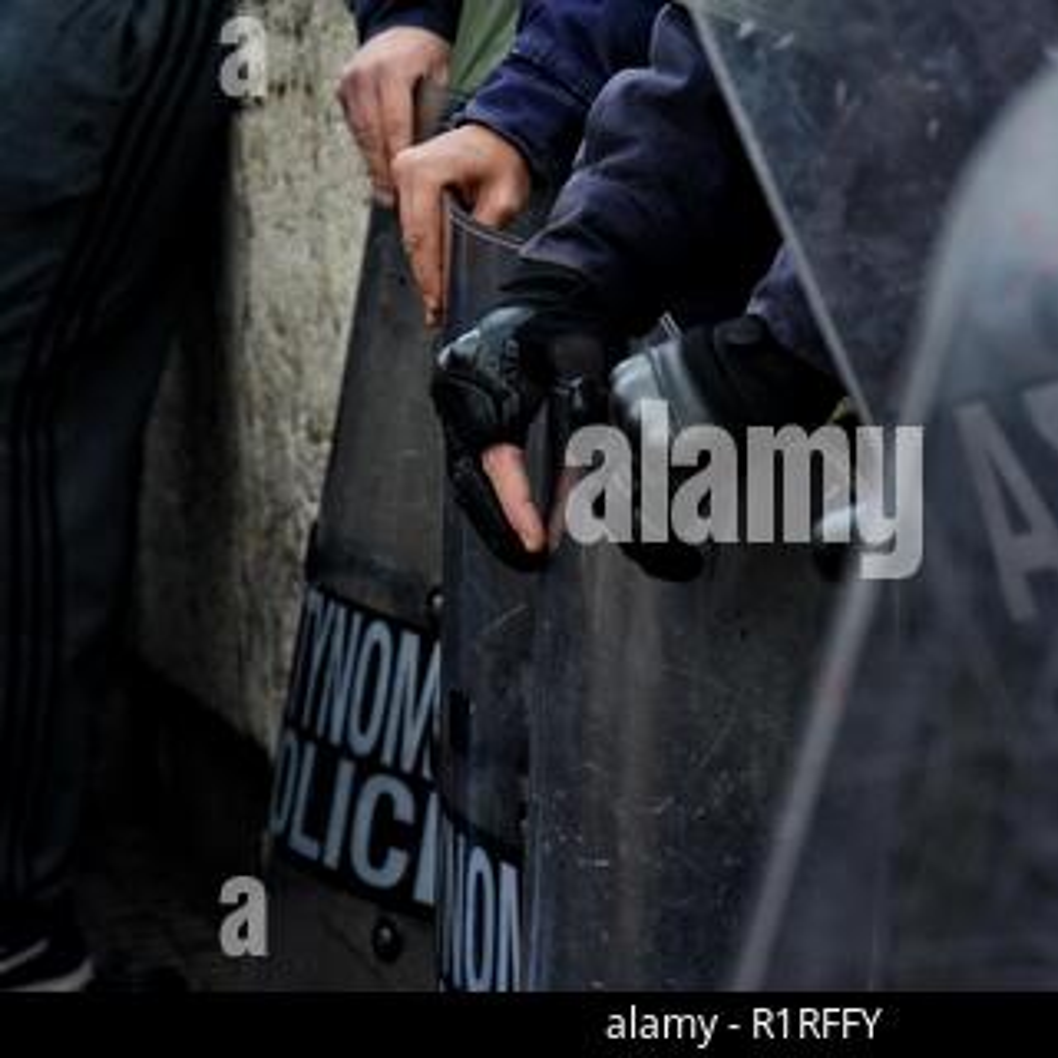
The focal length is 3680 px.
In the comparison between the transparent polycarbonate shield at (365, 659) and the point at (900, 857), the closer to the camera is the point at (900, 857).
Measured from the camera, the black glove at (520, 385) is 2.58 m away.
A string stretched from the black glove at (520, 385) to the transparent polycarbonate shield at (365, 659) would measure 0.70 m.
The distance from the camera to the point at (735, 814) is 2.49 m.
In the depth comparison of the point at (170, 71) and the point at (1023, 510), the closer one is the point at (1023, 510).
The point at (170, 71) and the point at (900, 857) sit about 2.38 m from each other.
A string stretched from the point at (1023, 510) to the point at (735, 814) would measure 0.67 m.
